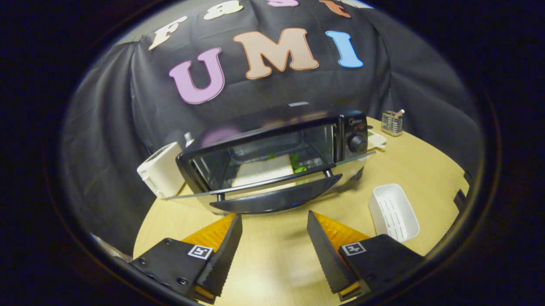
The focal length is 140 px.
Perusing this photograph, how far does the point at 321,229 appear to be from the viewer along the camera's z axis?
0.304 ft

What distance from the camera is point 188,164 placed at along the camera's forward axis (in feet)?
0.706

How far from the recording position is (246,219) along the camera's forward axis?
0.287m

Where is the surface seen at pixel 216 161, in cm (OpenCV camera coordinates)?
(-13.2, 2.2, 31.8)

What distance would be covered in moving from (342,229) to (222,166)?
32.0cm

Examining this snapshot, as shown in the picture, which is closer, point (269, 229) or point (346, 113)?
point (346, 113)

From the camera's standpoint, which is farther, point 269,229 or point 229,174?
point 229,174

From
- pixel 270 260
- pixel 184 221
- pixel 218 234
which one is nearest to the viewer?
pixel 218 234

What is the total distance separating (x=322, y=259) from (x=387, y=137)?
0.600 m

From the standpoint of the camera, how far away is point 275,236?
236mm

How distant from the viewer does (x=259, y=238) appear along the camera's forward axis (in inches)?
9.37

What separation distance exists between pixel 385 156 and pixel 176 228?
685 millimetres

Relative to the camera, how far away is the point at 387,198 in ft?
0.718

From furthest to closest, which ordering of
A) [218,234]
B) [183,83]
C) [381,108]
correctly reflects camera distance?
1. [381,108]
2. [183,83]
3. [218,234]

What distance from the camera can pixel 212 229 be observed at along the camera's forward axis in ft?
0.320

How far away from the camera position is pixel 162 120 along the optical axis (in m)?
0.613

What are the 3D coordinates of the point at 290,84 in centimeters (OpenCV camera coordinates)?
(8.3, -36.6, 59.7)

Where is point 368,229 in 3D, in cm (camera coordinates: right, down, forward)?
(18.4, 16.6, 18.9)

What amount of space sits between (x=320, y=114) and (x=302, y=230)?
10.01 inches

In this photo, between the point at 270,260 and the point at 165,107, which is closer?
the point at 270,260

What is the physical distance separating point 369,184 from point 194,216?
471 mm

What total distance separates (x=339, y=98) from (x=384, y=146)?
1.269 feet

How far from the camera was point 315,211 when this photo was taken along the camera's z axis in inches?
10.63
